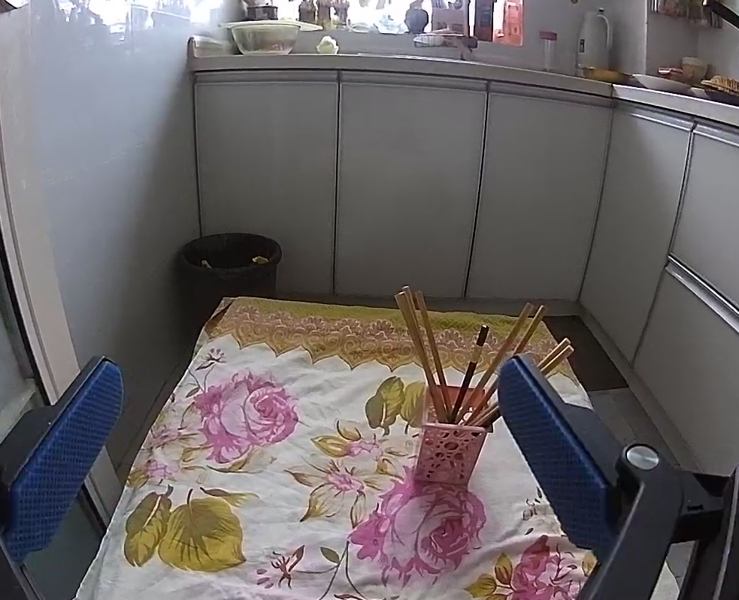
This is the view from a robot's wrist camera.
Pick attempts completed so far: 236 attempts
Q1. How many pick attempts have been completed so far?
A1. 236 attempts

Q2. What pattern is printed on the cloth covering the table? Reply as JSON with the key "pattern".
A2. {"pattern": "floral"}

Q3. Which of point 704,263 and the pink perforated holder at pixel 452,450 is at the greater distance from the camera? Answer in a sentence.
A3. My answer is point 704,263.

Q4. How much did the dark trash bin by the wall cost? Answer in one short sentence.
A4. I can't tell from the photo what the bin cost.

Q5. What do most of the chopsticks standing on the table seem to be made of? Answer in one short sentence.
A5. Most of them seem to be made of wood or bamboo.

